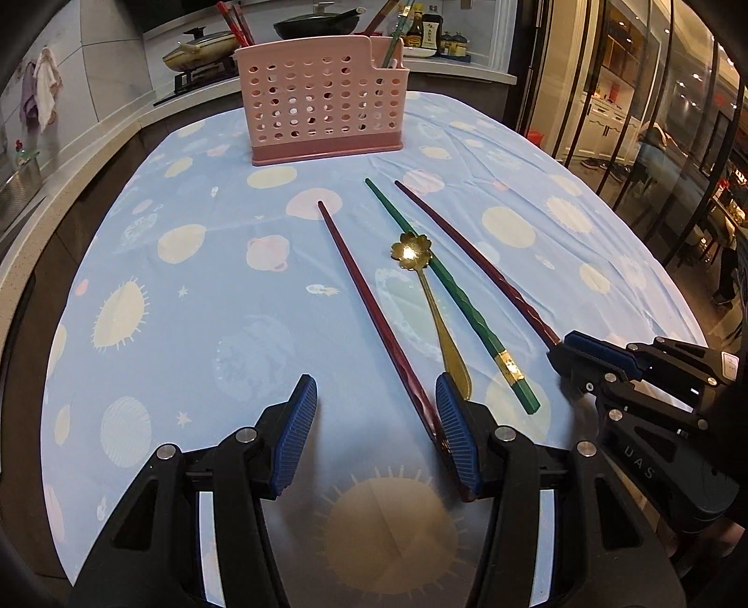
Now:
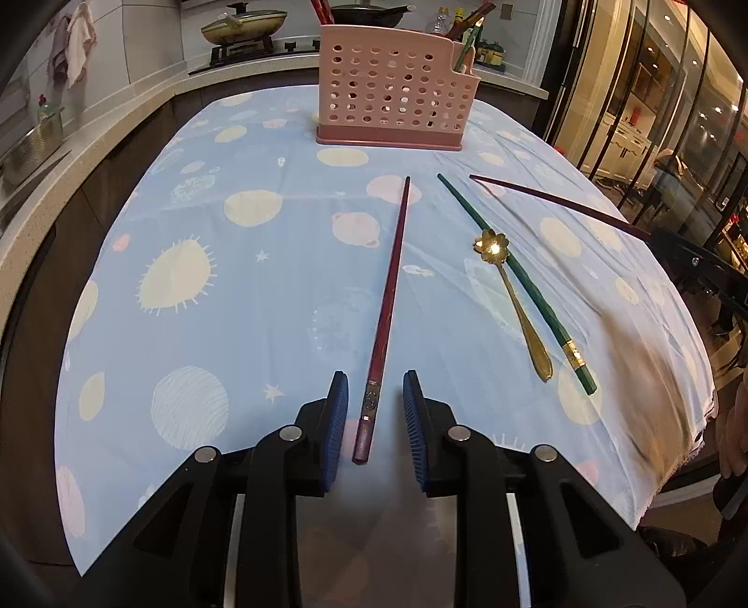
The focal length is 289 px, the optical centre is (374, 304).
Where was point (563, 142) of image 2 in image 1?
[541, 127]
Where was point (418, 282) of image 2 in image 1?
[320, 302]
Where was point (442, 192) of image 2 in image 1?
[366, 199]
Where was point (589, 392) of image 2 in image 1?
[530, 411]
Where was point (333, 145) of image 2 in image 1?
[266, 165]
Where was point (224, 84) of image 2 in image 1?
[187, 112]
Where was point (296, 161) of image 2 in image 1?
[228, 189]
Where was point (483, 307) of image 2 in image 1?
[391, 322]
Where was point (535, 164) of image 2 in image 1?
[489, 151]
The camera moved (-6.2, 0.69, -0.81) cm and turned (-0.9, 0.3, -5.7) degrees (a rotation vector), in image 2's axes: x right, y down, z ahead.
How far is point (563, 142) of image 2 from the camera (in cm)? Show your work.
Same point in image 1: (541, 127)
Lens distortion: too large to triangulate
Estimated depth ~ 129.3 cm
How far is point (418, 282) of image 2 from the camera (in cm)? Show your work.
Same point in image 1: (320, 302)
Lens distortion: small
Corrected for the turn = (320, 302) rotated by (0.9, -0.3, 5.7) degrees = (319, 292)
Shift in x = 319 - 418 = -99 px
Pixels from centre = 319 - 374 = -55 px
Depth = (focal length * move right - pixels from centre * move ahead) / shift = (289 * (-6.2) - (-55) * (-0.81)) / (-99) = (-1791.8 - 44.55) / (-99) = -1836.35 / (-99) = 18.5 cm
